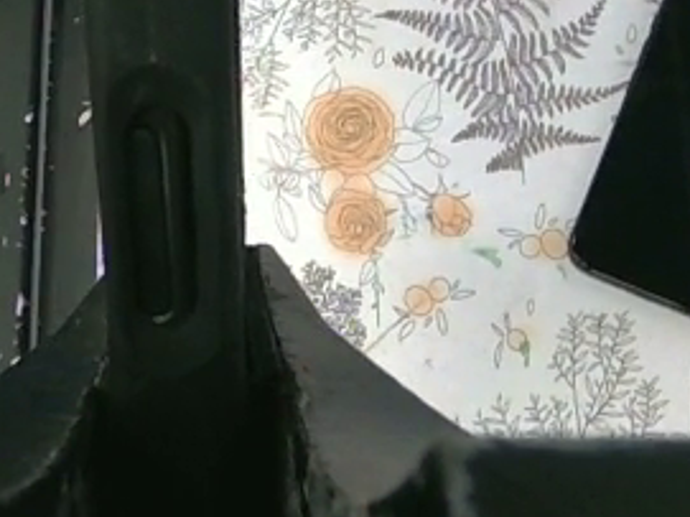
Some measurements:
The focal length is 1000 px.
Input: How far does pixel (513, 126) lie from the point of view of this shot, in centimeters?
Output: approx. 44.2 cm
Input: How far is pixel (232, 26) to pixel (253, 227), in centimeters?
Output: approx. 36.4 cm
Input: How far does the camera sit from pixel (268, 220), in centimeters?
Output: approx. 44.0 cm
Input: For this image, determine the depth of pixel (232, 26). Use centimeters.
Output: approx. 7.8 cm
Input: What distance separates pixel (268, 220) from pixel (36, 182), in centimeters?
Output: approx. 11.0 cm
